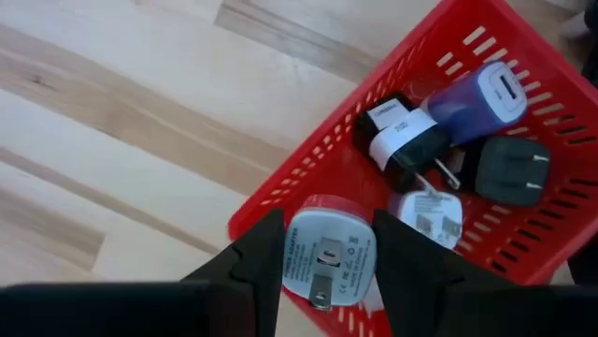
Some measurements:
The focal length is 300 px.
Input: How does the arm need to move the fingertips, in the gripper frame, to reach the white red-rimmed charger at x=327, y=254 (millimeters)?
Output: The displacement from the fingertips to the white red-rimmed charger at x=327, y=254 in the end-effector frame is 2 millimeters to the left, 1 millimeter down and 18 millimeters back.
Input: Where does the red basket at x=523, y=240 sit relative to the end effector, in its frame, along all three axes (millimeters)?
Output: In the end effector's own frame, reaching the red basket at x=523, y=240 takes a move of 96 millimeters to the right, 26 millimeters down and 27 millimeters forward.
